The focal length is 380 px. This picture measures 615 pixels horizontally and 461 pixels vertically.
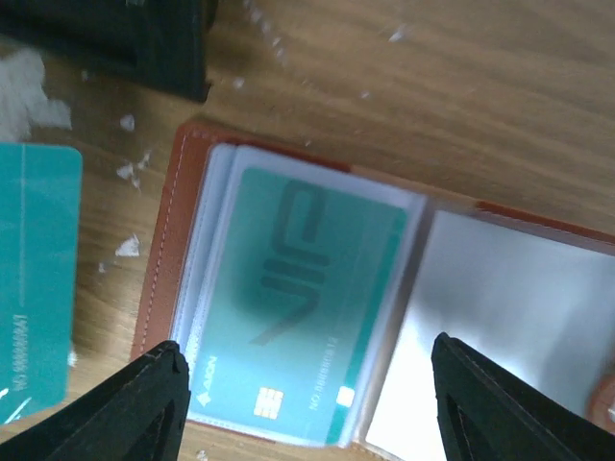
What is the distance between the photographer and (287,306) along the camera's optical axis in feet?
0.401

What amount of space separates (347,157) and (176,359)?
0.266 ft

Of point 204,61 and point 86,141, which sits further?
point 86,141

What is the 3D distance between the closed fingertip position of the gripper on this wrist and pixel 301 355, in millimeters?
30

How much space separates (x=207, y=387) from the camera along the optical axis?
0.126 metres

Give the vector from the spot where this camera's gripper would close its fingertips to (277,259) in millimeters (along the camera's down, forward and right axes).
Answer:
(-24, 24, -11)

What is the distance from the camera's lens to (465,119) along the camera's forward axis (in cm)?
12.8

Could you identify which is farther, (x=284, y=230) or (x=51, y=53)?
(x=284, y=230)

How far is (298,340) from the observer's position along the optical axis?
12.4cm

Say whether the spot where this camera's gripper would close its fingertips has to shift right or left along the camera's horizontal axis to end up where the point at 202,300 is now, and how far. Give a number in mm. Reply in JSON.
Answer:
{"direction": "left", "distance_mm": 35}

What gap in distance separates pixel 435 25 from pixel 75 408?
0.140 metres

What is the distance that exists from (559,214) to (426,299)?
0.058 metres

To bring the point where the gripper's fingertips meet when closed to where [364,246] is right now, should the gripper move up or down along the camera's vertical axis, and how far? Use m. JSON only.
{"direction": "up", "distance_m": 0.028}

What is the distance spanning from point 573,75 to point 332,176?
0.300ft

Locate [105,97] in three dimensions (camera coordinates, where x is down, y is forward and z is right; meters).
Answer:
(-0.044, 0.122, -0.067)

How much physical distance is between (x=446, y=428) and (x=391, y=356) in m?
0.046

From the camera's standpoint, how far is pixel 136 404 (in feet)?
0.228

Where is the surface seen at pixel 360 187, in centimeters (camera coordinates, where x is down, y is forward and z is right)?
(-1.4, 11.8, 1.6)

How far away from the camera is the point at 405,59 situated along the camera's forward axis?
124 mm

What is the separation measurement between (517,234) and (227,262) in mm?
98

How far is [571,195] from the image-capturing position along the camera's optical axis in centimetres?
13.3

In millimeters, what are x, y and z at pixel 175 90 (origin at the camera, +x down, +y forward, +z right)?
(-35, 92, -33)

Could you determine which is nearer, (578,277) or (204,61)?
(204,61)

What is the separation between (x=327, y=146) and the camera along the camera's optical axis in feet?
0.417

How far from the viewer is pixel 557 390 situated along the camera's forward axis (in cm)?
14.4
